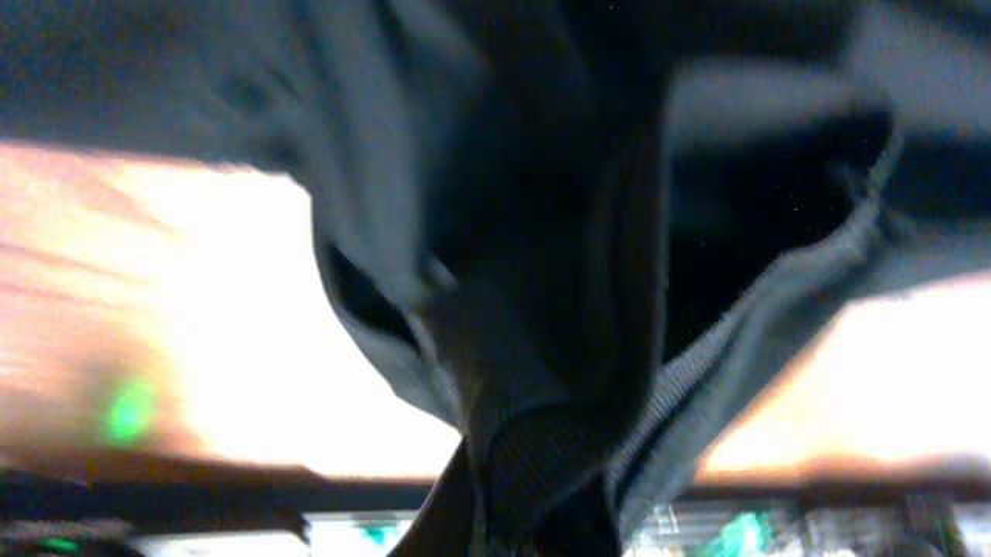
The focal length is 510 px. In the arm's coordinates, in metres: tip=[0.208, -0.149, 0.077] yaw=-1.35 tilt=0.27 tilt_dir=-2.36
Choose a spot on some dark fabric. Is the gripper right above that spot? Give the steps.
Dark fabric: pixel (582, 167)
Where the gripper would land: (459, 222)
Error right in the image ≈ 0.038 m
Error up in the image ≈ 0.017 m
Image right, in the arm's axes = (cos(yaw), sin(yaw)) = (cos(-1.35), sin(-1.35)) = (0.219, -0.976)
Image up, in the arm's axes = (-sin(yaw), cos(yaw)) = (0.976, 0.219)
Move = error right × image right + error up × image up = 0.038 × (0.219, -0.976) + 0.017 × (0.976, 0.219) = (0.025, -0.033) m
New position = tip + move = (0.208, -0.149) + (0.025, -0.033) = (0.233, -0.182) m
Distance to move = √(0.025² + (-0.033)²) = 0.041 m
Lined up (within 0.02 m)? 0.041 ≥ 0.02, so no
